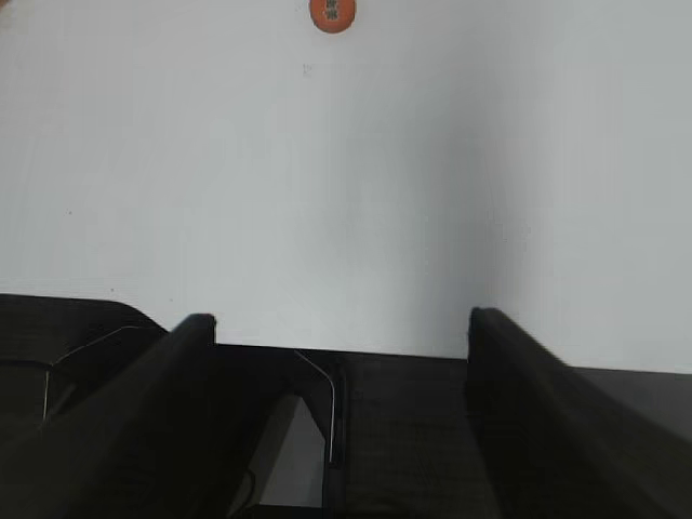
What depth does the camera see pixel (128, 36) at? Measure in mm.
351 millimeters.

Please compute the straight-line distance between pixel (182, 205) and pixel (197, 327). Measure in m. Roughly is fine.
0.26 meters.

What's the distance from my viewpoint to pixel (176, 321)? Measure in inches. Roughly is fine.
14 inches.

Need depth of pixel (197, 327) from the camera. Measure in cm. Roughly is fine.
11 centimeters.

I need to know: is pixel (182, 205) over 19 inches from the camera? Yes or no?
No.

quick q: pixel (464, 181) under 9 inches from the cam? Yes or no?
No.

